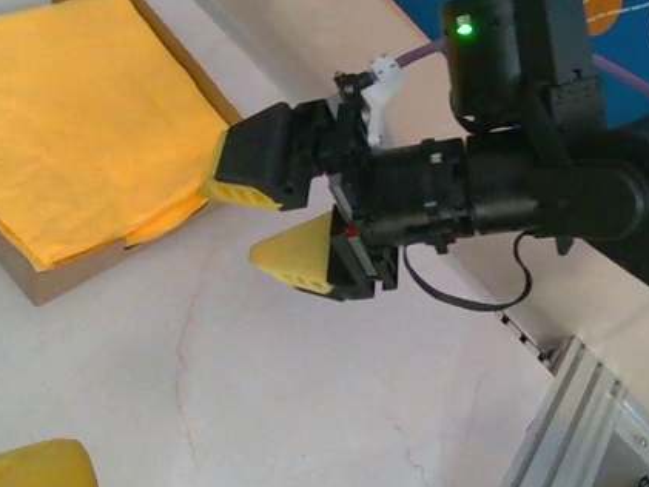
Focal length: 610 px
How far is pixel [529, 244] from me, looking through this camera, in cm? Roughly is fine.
Approximately 64 cm.
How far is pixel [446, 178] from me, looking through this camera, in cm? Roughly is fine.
The camera is 31 cm from pixel [446, 178].
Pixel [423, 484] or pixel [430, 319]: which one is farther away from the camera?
The farther one is pixel [430, 319].
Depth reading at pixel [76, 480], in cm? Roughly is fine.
Close to 9 cm.
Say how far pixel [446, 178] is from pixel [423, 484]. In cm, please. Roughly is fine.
That's roughly 31 cm.
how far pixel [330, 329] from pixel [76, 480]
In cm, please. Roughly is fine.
approx 45 cm
